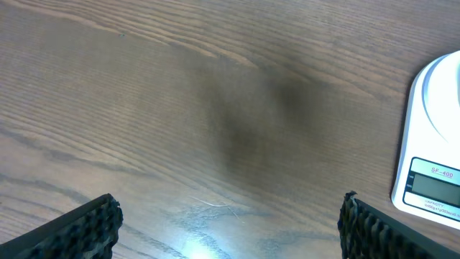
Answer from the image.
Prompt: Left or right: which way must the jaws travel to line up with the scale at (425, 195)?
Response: right

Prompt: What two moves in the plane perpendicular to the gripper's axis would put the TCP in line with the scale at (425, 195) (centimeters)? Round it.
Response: 22 to the right, 11 down

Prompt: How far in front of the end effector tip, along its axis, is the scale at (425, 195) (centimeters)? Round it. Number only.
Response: 13

